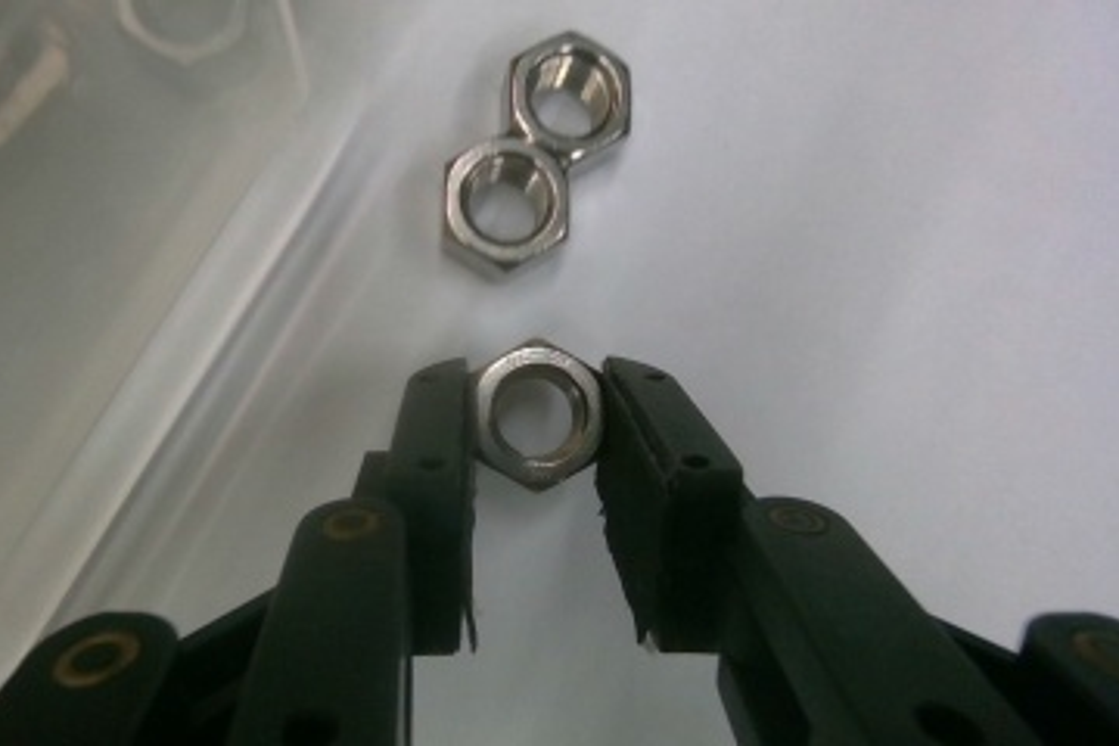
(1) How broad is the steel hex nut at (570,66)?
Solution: Something like 22 millimetres.
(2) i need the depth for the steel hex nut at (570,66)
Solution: The steel hex nut at (570,66) sits about 114 millimetres away.
